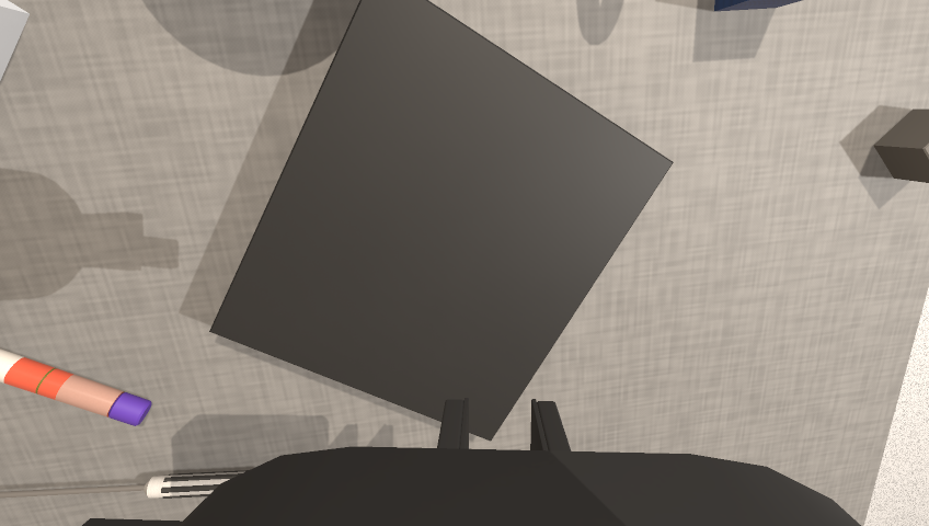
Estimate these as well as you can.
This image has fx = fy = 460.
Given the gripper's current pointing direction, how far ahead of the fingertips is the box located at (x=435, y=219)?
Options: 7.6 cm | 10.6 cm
10.6 cm
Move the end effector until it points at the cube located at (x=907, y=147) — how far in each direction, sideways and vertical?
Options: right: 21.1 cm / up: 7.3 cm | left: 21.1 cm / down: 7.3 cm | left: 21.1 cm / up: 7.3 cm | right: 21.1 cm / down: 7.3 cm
right: 21.1 cm / up: 7.3 cm
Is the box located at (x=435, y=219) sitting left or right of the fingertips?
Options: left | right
left
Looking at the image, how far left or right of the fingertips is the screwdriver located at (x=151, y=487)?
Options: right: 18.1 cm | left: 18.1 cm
left: 18.1 cm
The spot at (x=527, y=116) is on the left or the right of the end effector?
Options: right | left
right
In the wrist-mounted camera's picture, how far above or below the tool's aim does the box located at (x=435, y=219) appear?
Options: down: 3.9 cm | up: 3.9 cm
up: 3.9 cm
